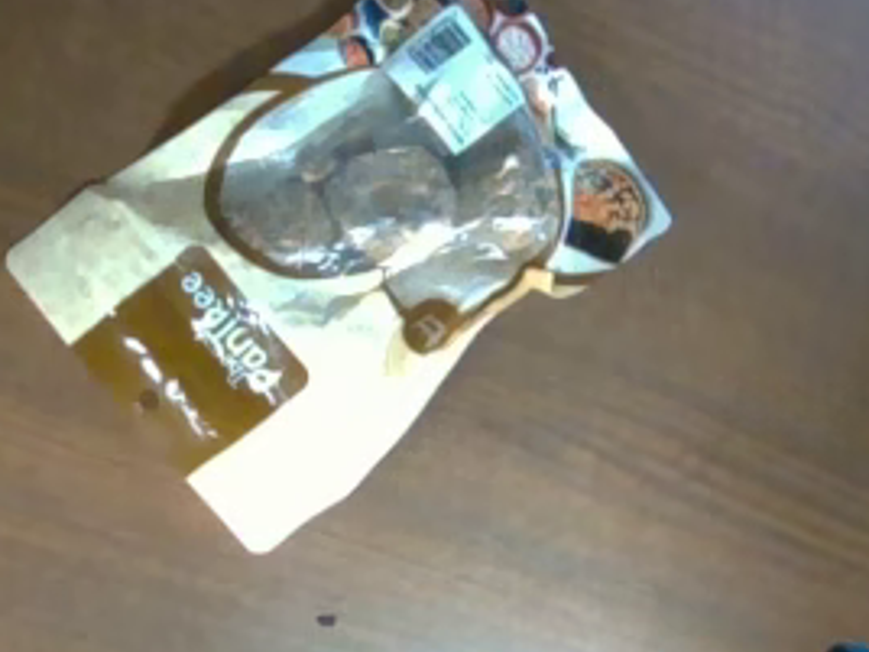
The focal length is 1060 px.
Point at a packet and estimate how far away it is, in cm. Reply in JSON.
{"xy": [270, 283], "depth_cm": 40.8}
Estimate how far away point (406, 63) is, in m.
0.421
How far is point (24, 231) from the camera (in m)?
0.414
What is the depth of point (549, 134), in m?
0.429
